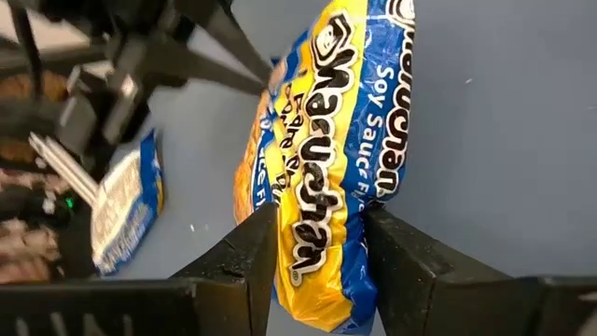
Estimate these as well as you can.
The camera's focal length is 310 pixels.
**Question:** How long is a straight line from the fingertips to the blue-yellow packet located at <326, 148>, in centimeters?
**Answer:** 2.9 cm

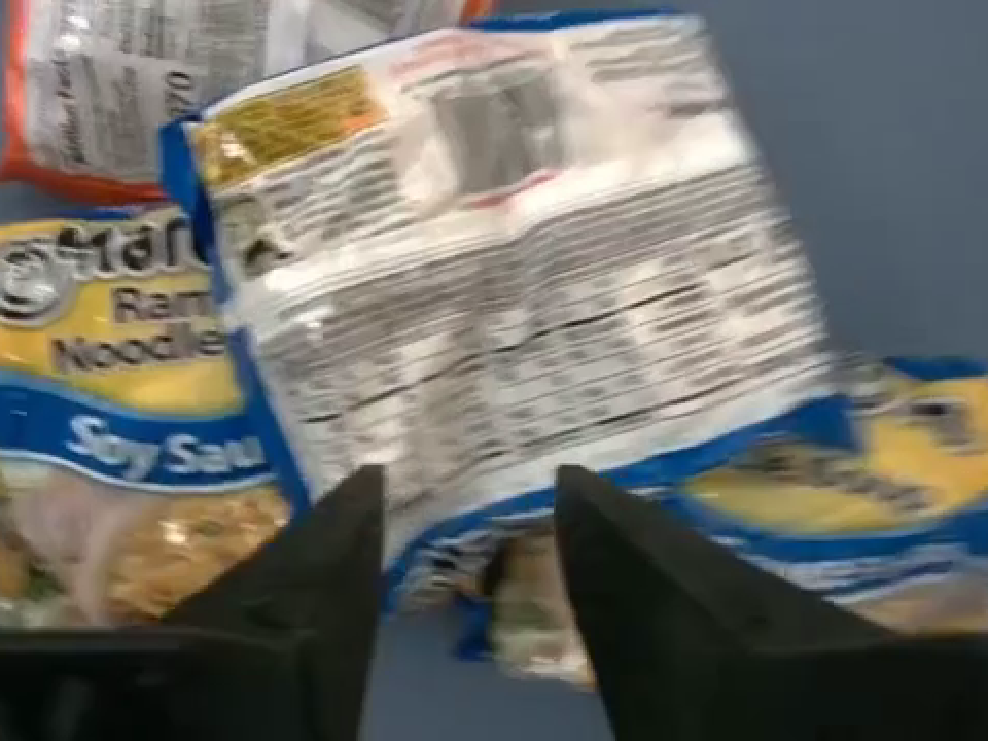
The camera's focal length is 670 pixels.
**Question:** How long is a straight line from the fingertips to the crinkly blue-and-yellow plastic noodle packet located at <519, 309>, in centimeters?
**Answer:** 4.5 cm

